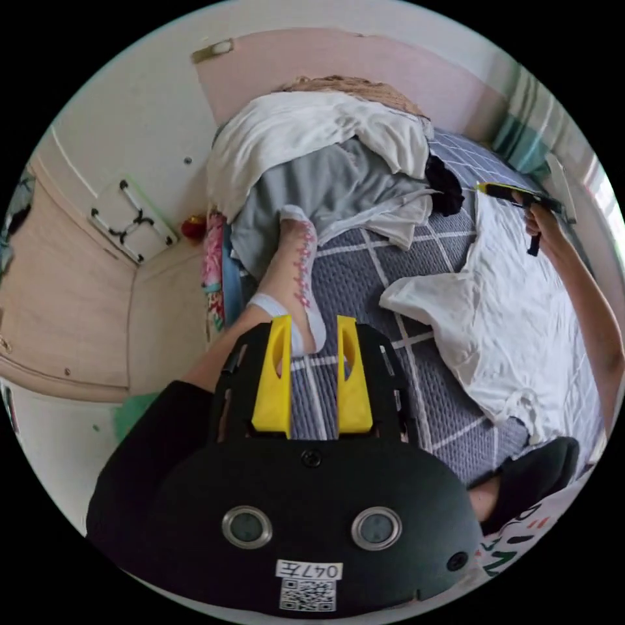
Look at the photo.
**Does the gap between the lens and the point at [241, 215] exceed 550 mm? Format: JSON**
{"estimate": false}

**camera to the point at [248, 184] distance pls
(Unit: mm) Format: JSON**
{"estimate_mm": 292}

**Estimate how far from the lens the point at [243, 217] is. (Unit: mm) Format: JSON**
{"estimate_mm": 331}

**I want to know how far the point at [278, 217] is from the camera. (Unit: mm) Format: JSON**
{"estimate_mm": 333}

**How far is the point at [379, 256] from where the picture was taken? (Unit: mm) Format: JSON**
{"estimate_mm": 351}

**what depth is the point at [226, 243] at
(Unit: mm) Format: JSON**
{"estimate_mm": 365}

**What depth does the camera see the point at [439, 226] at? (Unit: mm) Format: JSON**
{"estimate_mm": 363}

